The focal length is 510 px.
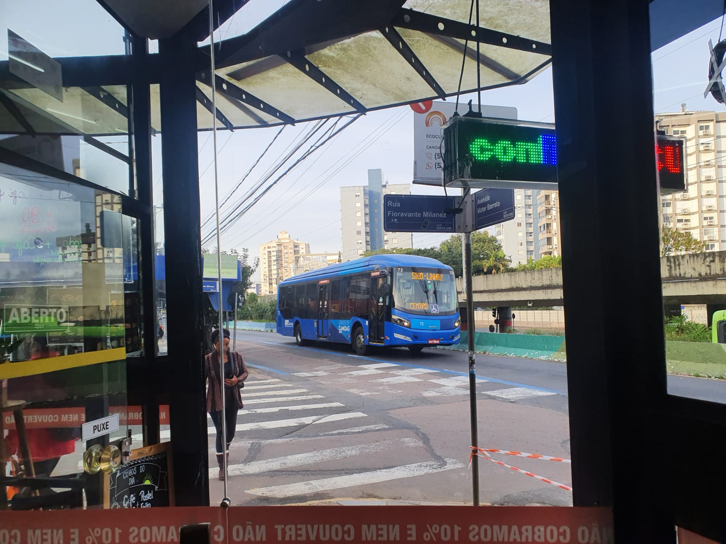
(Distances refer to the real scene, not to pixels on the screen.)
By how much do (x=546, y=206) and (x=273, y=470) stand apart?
4456mm

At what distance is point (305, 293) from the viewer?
8.98m

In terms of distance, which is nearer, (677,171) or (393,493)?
(677,171)

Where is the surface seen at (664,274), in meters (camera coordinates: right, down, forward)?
(1.20, 0.01, 2.01)

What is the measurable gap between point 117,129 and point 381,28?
188 cm

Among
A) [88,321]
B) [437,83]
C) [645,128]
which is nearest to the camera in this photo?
[645,128]

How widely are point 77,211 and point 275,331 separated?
7.93 metres

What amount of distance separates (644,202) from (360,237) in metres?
2.43

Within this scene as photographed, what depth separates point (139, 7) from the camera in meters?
2.63

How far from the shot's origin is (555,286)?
281 centimetres

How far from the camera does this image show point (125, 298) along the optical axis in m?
2.89

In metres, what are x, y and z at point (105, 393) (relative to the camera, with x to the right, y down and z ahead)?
(-1.36, 0.64, 2.66)

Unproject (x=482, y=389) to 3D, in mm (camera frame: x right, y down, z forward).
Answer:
(2533, 2504, 10750)

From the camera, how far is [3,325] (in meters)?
2.20

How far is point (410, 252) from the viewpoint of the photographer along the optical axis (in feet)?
35.1

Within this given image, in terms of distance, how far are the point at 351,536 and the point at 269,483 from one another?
3.96 m

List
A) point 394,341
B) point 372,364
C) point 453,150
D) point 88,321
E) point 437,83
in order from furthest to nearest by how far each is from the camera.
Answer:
point 372,364 > point 394,341 > point 437,83 > point 453,150 > point 88,321

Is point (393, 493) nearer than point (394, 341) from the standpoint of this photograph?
Yes

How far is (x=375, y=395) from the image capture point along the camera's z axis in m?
10.5

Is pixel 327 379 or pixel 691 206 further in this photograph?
pixel 327 379

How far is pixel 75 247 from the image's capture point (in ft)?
8.32

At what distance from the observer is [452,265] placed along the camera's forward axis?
33.1 feet

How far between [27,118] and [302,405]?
7971 millimetres
